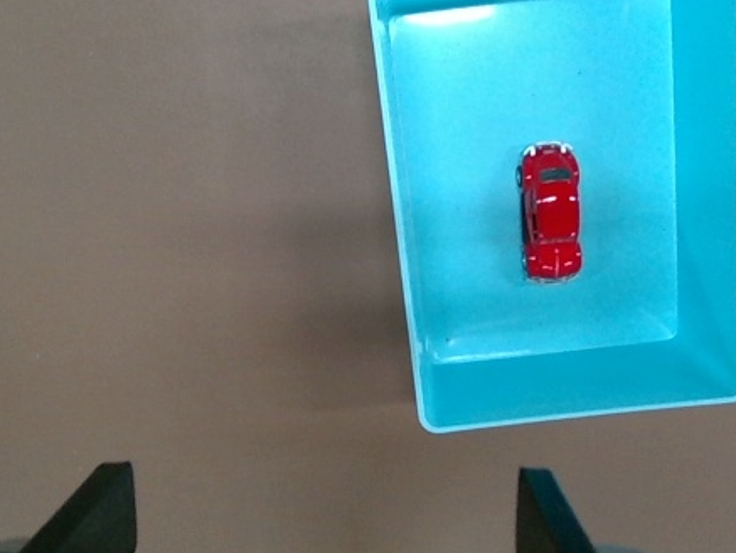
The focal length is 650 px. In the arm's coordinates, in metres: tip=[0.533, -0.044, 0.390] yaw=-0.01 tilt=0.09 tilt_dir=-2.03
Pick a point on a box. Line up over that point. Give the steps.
Box: pixel (711, 162)
Spot straight below the gripper: (375, 226)
Error right in the image ≈ 0.245 m
Error up in the image ≈ 0.057 m
Image right, in the arm's axes = (cos(yaw), sin(yaw)) = (cos(-0.01), sin(-0.01)) = (1.000, -0.010)
Image up, in the arm's axes = (-sin(yaw), cos(yaw)) = (0.010, 1.000)
Move = error right * image right + error up * image up = 0.245 * (1.000, -0.010) + 0.057 * (0.010, 1.000) = (0.246, 0.055) m
Target = tip + move = (0.533, -0.044) + (0.246, 0.055) = (0.779, 0.011) m
Length of the move = sqrt(0.246^2 + 0.055^2) = 0.252 m
Lined up before the move (within 0.02 m)? 0.252 >= 0.02, so no
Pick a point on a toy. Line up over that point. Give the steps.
Toy: pixel (551, 213)
Spot straight below the gripper: (375, 226)
Error right in the image ≈ 0.138 m
Error up in the image ≈ 0.017 m
Image right, in the arm's axes = (cos(yaw), sin(yaw)) = (cos(-0.01), sin(-0.01)) = (1.000, -0.010)
Image up, in the arm's axes = (-sin(yaw), cos(yaw)) = (0.010, 1.000)
Move = error right * image right + error up * image up = 0.138 * (1.000, -0.010) + 0.017 * (0.010, 1.000) = (0.138, 0.016) m
Target = tip + move = (0.533, -0.044) + (0.138, 0.016) = (0.671, -0.028) m
Length of the move = sqrt(0.138^2 + 0.016^2) = 0.139 m
Lined up before the move (within 0.02 m)? 0.139 >= 0.02, so no
